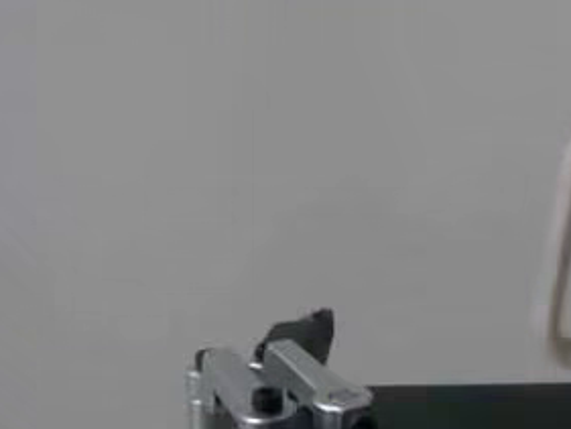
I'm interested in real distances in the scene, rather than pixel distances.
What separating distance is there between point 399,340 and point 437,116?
0.607ft

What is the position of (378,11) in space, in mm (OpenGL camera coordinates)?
(74, 162, -521)

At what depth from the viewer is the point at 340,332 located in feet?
1.825

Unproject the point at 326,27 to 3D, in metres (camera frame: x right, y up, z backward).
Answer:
(0.033, 0.149, -0.530)

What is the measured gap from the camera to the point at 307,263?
55.4 centimetres

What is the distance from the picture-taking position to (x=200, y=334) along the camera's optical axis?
57.5cm

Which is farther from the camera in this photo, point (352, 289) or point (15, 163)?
point (15, 163)

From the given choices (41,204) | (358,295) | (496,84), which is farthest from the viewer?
(41,204)

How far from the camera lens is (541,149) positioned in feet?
1.679

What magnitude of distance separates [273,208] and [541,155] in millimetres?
222

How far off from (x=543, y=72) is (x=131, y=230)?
35.6 centimetres

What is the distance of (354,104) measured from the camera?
0.533 meters

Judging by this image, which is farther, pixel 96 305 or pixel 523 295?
pixel 96 305

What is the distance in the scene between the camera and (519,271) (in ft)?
1.725

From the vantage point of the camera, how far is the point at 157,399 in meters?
0.587

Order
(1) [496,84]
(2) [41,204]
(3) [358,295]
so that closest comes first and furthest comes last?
(1) [496,84]
(3) [358,295]
(2) [41,204]

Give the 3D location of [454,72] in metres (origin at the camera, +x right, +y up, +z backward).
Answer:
(0.134, 0.114, -0.516)

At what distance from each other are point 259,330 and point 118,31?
0.264 meters

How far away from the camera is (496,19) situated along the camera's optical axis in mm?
506

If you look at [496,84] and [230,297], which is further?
[230,297]

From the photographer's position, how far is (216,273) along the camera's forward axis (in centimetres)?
56.8

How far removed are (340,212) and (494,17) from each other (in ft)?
0.659

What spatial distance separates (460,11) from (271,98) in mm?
167
